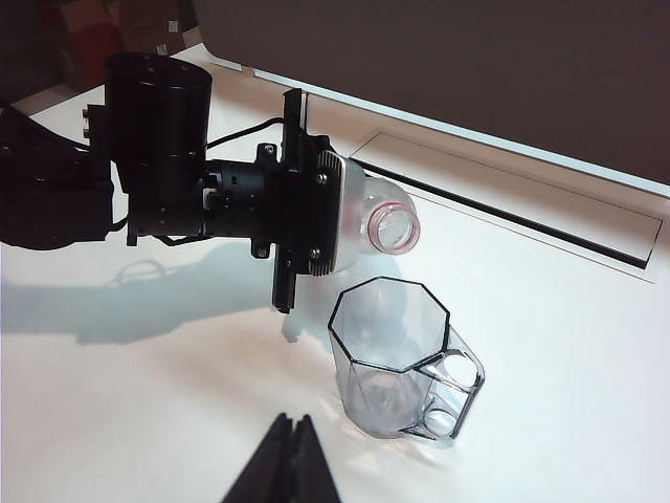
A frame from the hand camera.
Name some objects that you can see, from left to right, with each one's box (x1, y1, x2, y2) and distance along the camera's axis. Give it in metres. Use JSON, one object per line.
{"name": "cardboard box", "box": [38, 0, 120, 91], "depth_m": 2.456}
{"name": "cardboard box", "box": [118, 0, 185, 56], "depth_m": 2.659}
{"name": "clear plastic mug", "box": [329, 277, 485, 440], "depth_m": 0.312}

